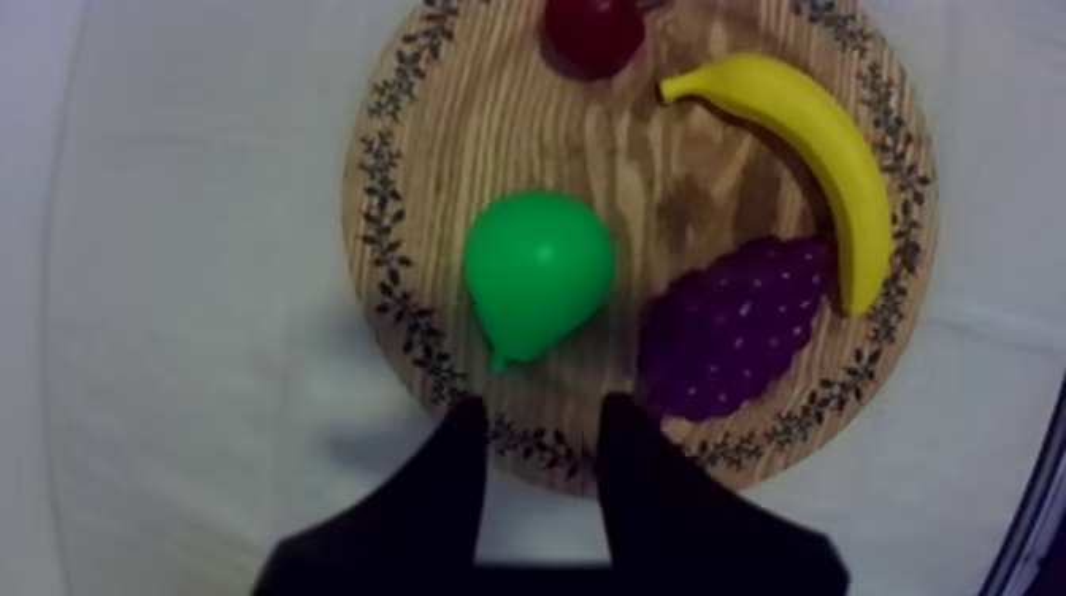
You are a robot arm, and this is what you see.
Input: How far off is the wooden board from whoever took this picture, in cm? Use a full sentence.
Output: The image puts the wooden board at a depth of 31.6 centimetres.
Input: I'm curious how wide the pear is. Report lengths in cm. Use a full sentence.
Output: The pear measures 6.9 centimetres across.
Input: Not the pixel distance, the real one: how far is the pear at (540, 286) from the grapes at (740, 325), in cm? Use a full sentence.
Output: The pear and the grapes are 9.3 centimetres apart.
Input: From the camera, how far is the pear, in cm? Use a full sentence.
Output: Along the camera's viewing axis, the pear is 26.6 centimetres out.
